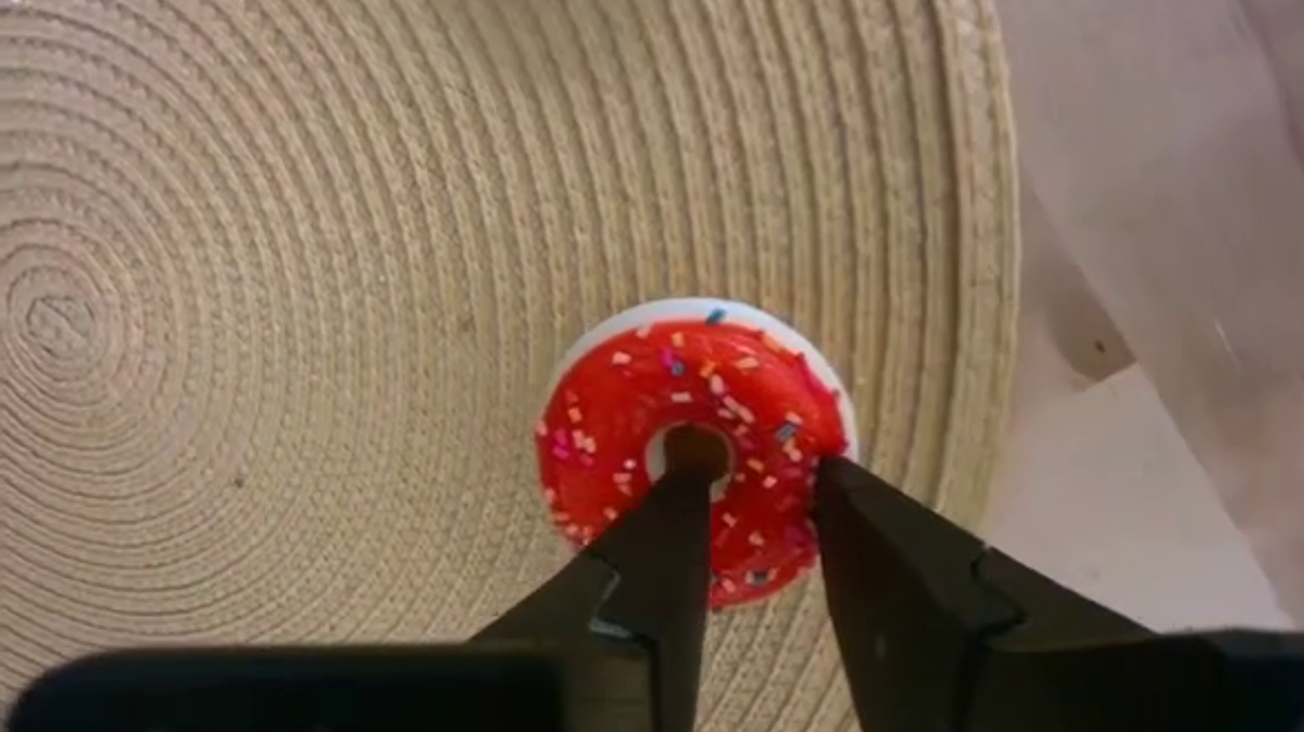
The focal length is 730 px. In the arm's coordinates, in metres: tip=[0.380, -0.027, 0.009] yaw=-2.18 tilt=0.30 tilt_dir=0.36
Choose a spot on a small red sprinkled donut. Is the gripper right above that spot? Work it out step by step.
Small red sprinkled donut: pixel (690, 361)
Where the gripper would land: (779, 496)
Offset right in the image: about -0.011 m
Offset up in the image: about 0.021 m
Image right, in the arm's axes = (cos(yaw), sin(yaw)) = (cos(-2.18), sin(-2.18)) = (-0.572, -0.820)
Image up, in the arm's axes = (-sin(yaw), cos(yaw)) = (0.820, -0.572)
Move = offset right * image right + offset up * image up = -0.011 * (-0.572, -0.820) + 0.021 * (0.820, -0.572) = (0.024, -0.003) m
New position = tip + move = (0.380, -0.027) + (0.024, -0.003) = (0.404, -0.030) m
Distance to move = sqrt(0.024^2 + (-0.003)^2) = 0.024 m
Lined up (within 0.02 m)? 0.024 >= 0.02, so no
